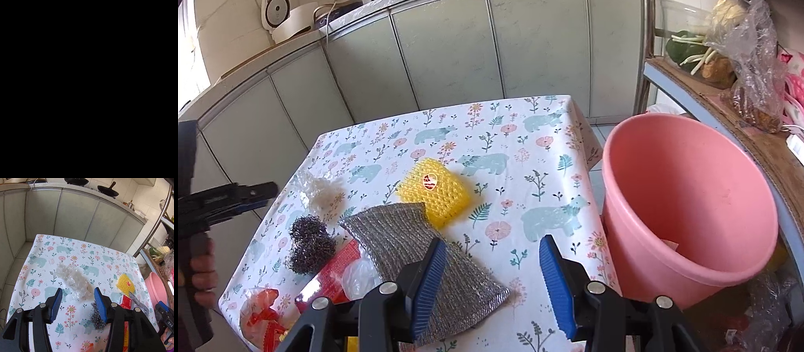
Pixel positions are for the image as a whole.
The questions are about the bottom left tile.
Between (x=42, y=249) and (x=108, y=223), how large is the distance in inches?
35.37

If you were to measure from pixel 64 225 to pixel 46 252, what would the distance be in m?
0.727

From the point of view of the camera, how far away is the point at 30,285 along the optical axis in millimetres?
162

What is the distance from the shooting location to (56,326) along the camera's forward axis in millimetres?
127

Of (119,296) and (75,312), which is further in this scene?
(119,296)

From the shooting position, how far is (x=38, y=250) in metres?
0.242

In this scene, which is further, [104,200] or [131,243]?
[131,243]

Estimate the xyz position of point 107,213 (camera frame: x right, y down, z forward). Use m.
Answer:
(0.243, -0.591, 0.799)

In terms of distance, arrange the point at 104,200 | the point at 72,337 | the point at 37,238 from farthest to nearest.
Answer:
the point at 104,200
the point at 37,238
the point at 72,337

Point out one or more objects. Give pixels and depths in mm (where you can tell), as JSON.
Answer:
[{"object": "steel wool ball", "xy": [96, 318], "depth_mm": 147}, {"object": "floral tablecloth", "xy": [55, 252], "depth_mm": 264}, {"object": "crumpled clear plastic wrapper", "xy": [73, 279]}]

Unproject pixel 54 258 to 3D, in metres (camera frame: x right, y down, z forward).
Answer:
(-0.103, -0.021, 0.248)

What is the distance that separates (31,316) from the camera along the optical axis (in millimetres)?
55

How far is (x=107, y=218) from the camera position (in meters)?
0.848

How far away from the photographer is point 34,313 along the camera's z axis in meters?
0.054

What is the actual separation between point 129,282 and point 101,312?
0.230 meters

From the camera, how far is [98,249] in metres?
0.356

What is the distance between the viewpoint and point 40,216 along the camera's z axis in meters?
0.680

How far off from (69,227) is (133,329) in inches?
38.99
